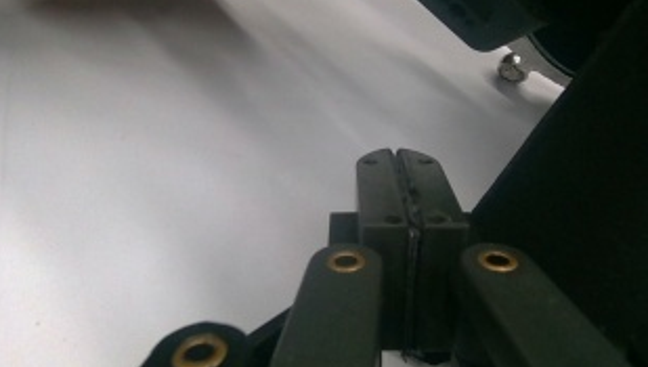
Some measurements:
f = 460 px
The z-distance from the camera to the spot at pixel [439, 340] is 3.1in.
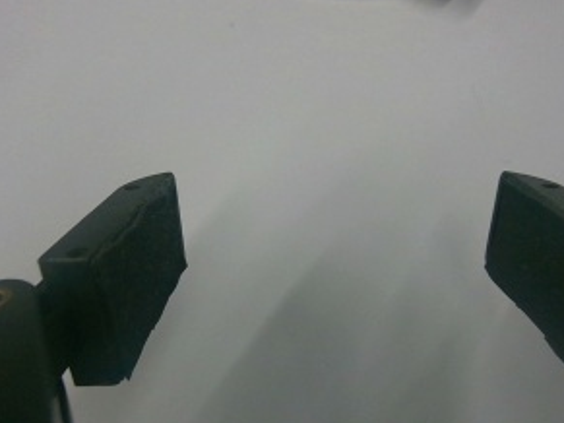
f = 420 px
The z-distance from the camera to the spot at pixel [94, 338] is 2.9in.
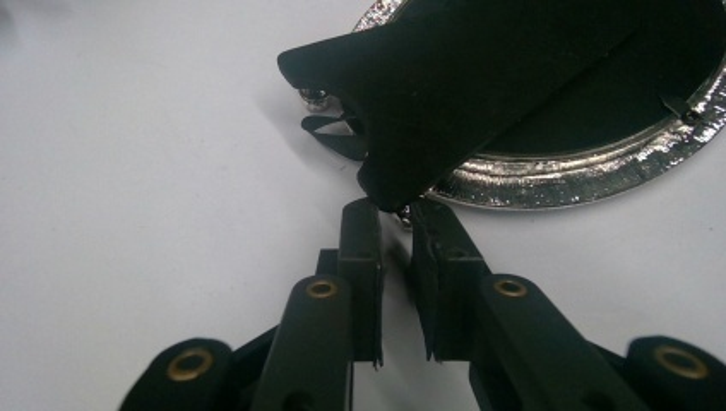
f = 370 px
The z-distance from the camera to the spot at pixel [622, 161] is 4.6in.
